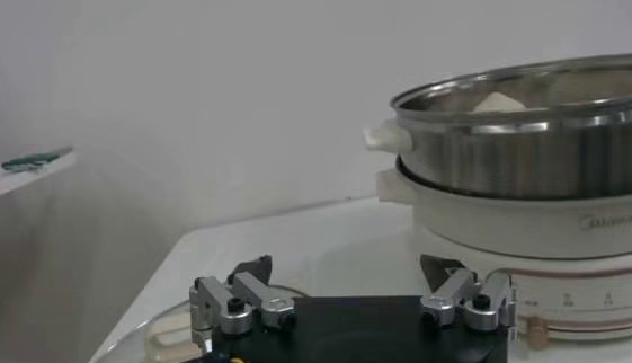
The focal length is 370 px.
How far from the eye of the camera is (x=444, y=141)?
0.318 metres

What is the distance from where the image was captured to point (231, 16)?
0.635m

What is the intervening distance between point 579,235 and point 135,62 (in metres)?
0.697

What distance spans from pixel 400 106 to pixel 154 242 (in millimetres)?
598

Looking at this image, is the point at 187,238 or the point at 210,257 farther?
the point at 187,238

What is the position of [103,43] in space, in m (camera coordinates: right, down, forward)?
(-0.372, -0.242, 0.650)

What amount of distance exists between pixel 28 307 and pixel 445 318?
3.225 feet

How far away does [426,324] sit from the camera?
0.153 meters

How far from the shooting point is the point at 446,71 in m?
0.666

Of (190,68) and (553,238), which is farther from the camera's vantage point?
(190,68)

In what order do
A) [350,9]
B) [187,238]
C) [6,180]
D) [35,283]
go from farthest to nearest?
1. [35,283]
2. [187,238]
3. [350,9]
4. [6,180]

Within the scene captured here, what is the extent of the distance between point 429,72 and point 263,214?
1.392 ft

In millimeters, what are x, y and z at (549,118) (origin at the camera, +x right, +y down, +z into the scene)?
(169, -45, 259)

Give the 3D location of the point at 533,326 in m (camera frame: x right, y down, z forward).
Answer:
(0.191, 0.127, 0.319)

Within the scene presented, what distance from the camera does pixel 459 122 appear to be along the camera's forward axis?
0.298m

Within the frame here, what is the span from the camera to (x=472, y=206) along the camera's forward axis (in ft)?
1.048

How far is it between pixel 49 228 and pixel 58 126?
21.7cm

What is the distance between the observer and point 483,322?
14.7 centimetres

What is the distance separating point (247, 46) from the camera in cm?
65.3

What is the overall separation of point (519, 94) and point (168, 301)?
0.563 metres

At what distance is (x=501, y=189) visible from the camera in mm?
293

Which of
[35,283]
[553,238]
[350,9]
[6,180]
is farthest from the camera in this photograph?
[35,283]

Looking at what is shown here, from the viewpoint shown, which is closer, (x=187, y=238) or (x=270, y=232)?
(x=270, y=232)
